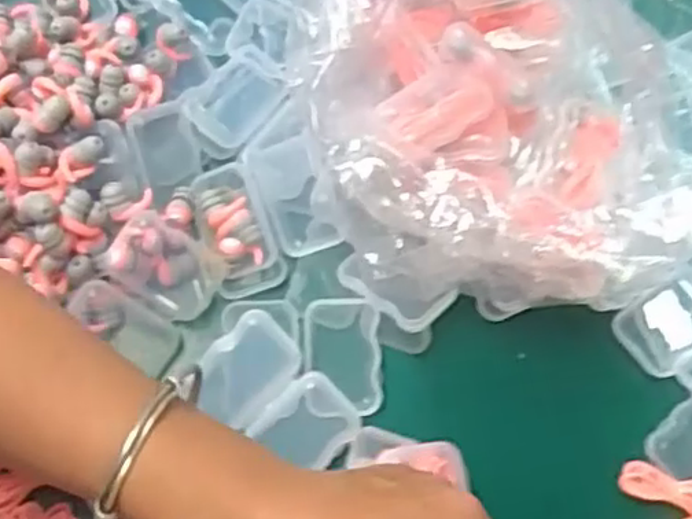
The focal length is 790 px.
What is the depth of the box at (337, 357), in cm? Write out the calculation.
Endpoints: (358, 298), (362, 416)
Physical span ≈ 5.8 cm
Apparent span = sqrt((362 - 358)^2 + (416 - 298)^2) = 118 px
Distance from the camera = focal length * physical span / apparent span = 790 * 5.8 / 118 = 38.8 cm
